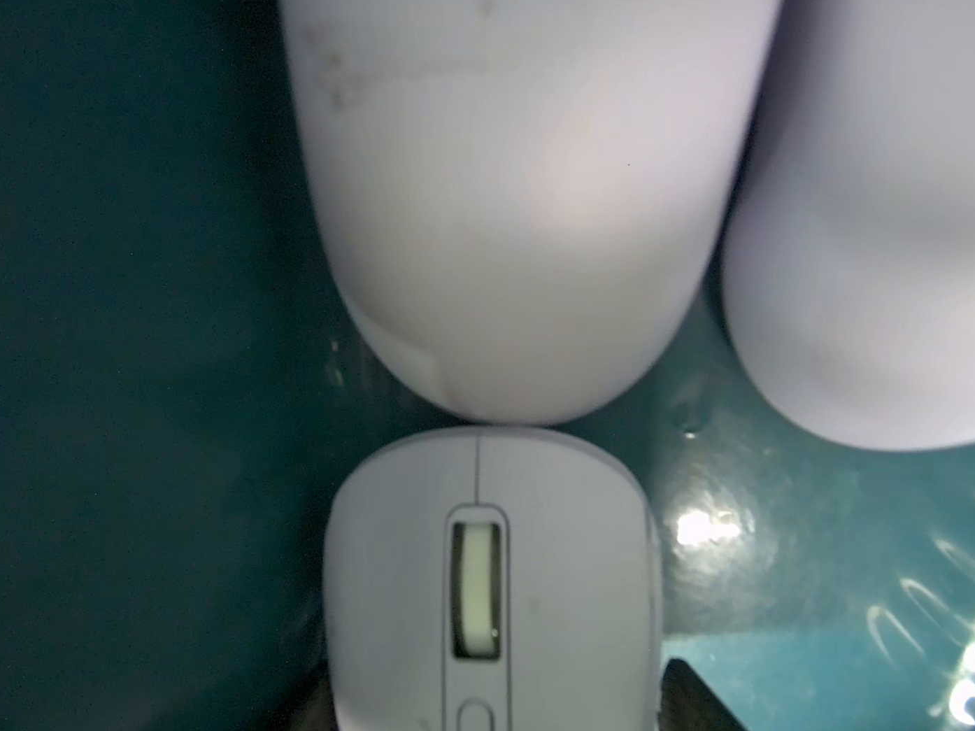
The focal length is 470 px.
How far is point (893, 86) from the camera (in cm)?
5.5
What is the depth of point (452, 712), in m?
0.08
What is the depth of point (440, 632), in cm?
7.8
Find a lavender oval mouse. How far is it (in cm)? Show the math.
Position in the image: (490, 600)
Edges: (326, 624), (661, 624)
Span in pixels = 661 - 326 = 335 px
Actual span: about 5.9 cm
Depth = focal length * actual span / span in pixels = 470 * 5.9 / 335 = 8.3 cm
